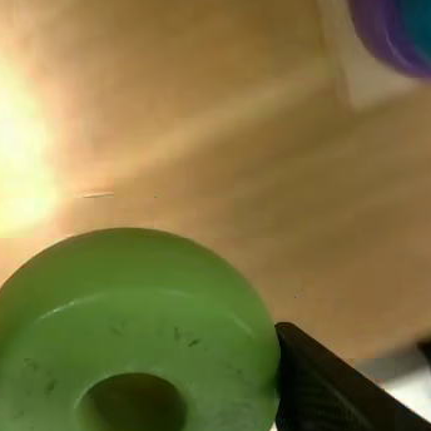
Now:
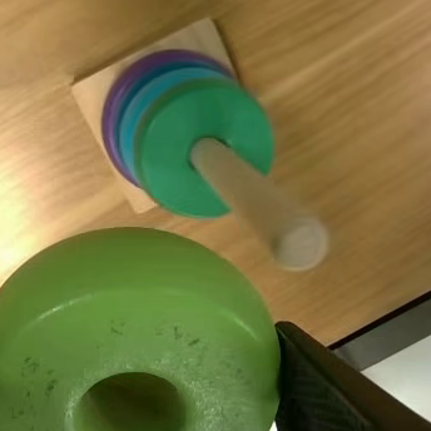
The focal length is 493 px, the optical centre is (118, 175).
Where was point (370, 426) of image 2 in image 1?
on the gripper
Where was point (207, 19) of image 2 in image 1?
out of view
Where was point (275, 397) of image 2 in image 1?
on the gripper
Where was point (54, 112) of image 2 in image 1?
out of view
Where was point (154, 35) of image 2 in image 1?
out of view
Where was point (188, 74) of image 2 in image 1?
out of view
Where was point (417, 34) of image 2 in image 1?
out of view
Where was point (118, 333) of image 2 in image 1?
moved
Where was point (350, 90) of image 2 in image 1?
out of view
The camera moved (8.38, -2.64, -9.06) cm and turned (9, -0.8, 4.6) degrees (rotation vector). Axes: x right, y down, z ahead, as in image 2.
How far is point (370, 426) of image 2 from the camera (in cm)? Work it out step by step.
In image 1: it moves with the camera, so can't triangulate
Depth ~ 5.7 cm
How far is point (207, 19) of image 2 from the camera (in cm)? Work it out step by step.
In image 1: out of view, so can't triangulate
Depth ~ 26.0 cm
